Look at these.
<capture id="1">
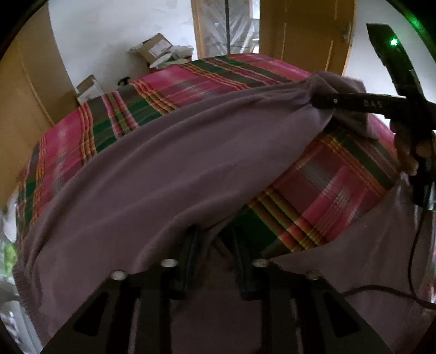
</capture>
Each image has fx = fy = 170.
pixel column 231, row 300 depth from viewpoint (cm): 9.5
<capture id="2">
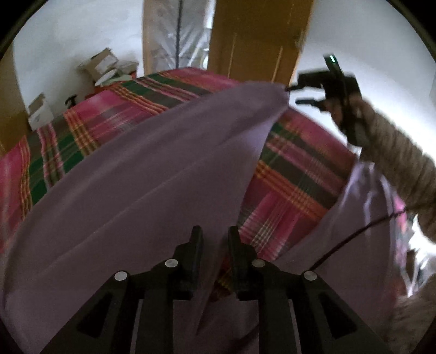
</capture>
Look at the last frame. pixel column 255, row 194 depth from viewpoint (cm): 17.1
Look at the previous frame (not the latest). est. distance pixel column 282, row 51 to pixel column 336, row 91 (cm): 155.4
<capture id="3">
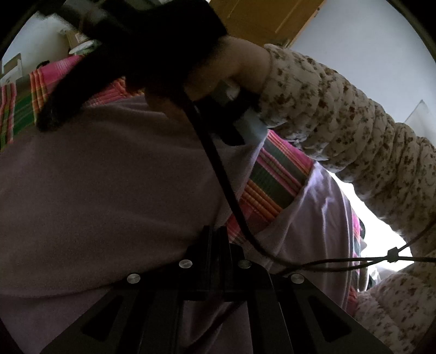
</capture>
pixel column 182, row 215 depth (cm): 11.5
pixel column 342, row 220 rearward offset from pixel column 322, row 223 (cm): 3.3
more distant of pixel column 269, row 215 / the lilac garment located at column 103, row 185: pixel column 269, row 215
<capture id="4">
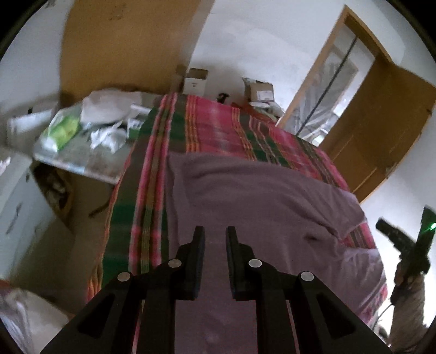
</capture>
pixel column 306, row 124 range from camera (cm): 171.1
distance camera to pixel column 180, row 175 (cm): 25.8
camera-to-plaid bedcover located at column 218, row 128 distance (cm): 41.6
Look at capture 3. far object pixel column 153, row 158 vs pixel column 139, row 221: pixel column 153, row 158
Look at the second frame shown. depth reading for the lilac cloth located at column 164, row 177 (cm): 16.7
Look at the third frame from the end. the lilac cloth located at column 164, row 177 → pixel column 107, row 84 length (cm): 93.8
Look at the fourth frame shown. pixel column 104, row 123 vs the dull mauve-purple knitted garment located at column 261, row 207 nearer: dull mauve-purple knitted garment located at column 261, row 207
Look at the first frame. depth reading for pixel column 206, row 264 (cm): 11.2
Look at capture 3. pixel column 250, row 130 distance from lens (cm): 10.3
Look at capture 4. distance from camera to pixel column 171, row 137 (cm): 32.4
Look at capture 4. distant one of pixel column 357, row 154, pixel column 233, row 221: pixel column 357, row 154
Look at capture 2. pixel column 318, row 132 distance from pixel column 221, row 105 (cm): 19.6
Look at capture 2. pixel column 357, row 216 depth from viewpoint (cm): 16.2
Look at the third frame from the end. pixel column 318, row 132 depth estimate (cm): 27.7
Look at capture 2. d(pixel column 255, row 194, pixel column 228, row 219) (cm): 4.3
